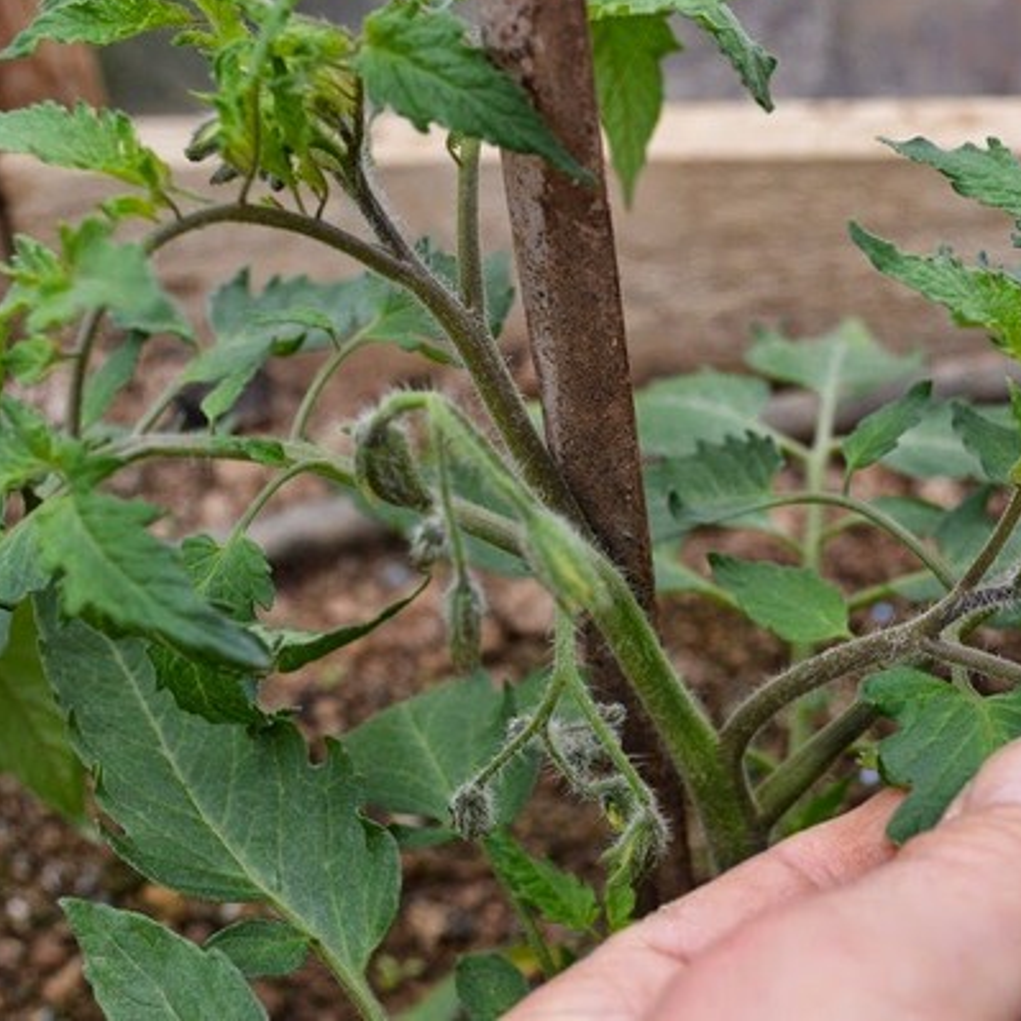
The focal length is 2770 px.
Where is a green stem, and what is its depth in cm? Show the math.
Position in the image: (438, 308)
Edge pixels: (218, 205), (571, 497)
Apparent size = sqrt((571 - 218)**2 + (497 - 205)**2) = 458 px
Real size ~ 5.8 cm
Depth = focal length * real size / apparent size = 2770 * 5.8 / 458 = 35.1 cm
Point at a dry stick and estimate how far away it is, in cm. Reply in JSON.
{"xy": [574, 298], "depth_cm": 35.2}
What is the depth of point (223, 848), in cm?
39.1
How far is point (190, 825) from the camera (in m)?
0.392
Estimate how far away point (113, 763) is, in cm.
39.1
